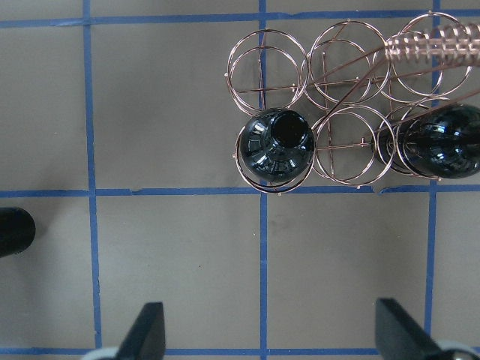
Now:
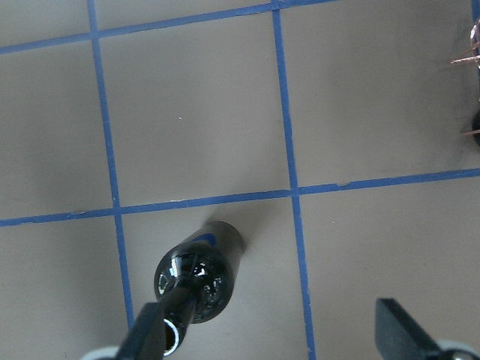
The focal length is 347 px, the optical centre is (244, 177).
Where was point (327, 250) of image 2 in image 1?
[117, 247]
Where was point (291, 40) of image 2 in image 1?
[98, 55]
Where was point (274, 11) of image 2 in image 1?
[85, 26]
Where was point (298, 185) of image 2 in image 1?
[96, 187]
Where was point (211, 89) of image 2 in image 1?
[23, 91]
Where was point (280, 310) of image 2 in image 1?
[73, 297]
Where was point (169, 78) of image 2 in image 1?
out of view
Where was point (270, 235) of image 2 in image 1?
[68, 230]
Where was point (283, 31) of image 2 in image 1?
[92, 46]
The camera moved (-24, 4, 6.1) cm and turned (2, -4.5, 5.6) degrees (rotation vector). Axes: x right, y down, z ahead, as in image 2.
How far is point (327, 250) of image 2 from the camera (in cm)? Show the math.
Same point in image 1: (117, 247)
Lens distortion: small
Corrected for the turn = (117, 247) rotated by (-2, 4.5, -5.6) degrees = (154, 268)
Parallax in x = 154 - 327 = -173 px
Pixels from centre = 154 - 244 = -90 px
Depth = (focal length × move right - pixels from centre × move ahead) / parallax = (347 × (-24) - (-90) × 6.1) / (-173) = (-8328 - (-549)) / (-173) = -7779 / (-173) = 45.0 cm
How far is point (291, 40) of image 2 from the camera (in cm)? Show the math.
Same point in image 1: (98, 55)
Lens distortion: small
Corrected for the turn = (98, 55) rotated by (-2, 4.5, -5.6) degrees = (120, 85)
Parallax in x = 120 - 291 = -171 px
Pixels from centre = 120 - 244 = -124 px
Depth = (focal length × move right - pixels from centre × move ahead) / parallax = (347 × (-24) - (-124) × 6.1) / (-171) = (-8328 - (-756.4)) / (-171) = -7571.6 / (-171) = 44.3 cm
